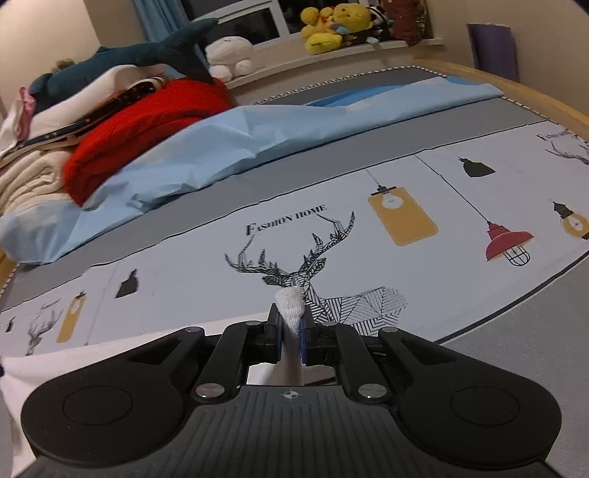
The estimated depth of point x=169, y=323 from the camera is 33 cm.
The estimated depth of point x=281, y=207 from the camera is 44 cm.
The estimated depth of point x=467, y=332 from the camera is 20 cm.
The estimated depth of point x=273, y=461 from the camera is 4 cm.
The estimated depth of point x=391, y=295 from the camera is 26 cm.
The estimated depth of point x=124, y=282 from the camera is 43 cm.
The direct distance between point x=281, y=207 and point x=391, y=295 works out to 24 cm.
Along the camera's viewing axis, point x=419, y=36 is 86 cm out.
